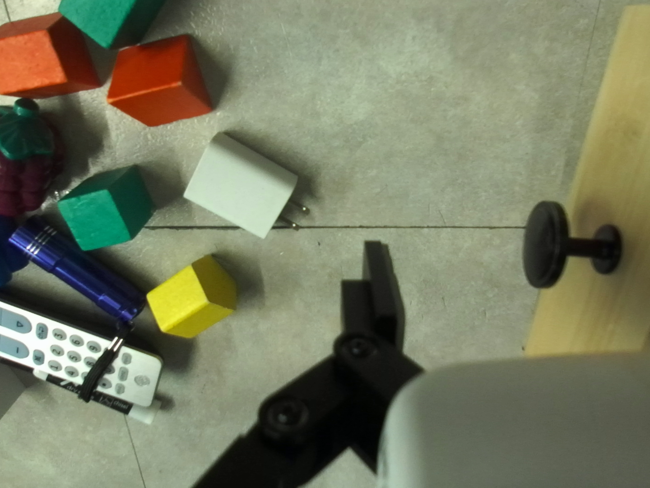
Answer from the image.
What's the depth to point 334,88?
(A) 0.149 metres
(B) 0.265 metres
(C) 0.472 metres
B
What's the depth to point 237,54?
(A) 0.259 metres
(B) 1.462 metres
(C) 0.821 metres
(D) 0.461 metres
A
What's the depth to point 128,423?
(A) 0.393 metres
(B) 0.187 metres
A
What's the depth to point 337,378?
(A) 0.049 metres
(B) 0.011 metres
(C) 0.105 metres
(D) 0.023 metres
C
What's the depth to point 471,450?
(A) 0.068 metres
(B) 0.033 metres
A
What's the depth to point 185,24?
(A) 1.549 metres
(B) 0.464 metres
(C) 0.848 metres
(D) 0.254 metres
D
